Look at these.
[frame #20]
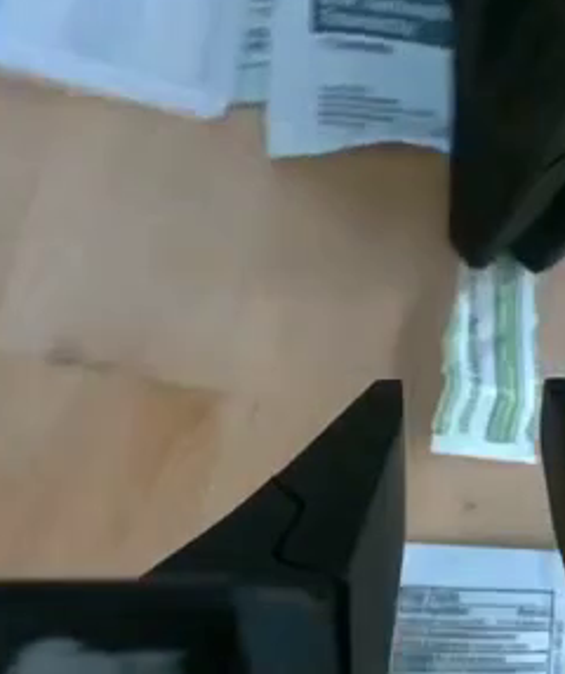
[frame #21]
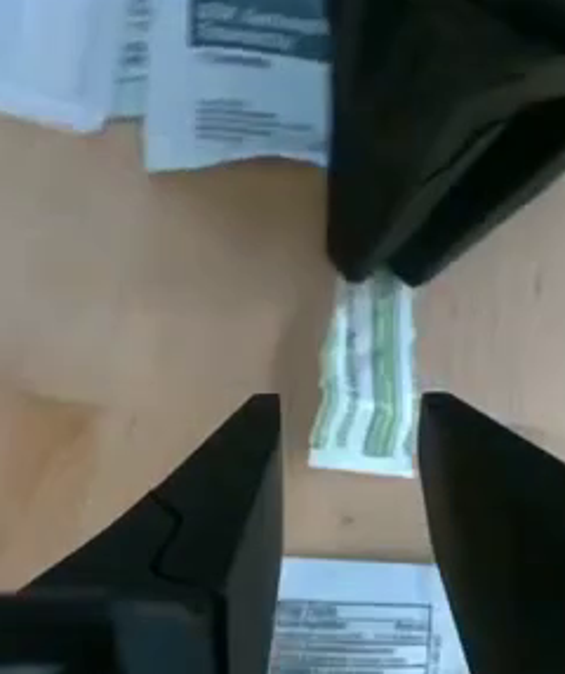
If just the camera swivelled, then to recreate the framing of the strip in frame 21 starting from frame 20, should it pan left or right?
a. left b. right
b
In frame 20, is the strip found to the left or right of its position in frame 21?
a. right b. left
a
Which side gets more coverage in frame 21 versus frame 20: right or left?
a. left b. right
b
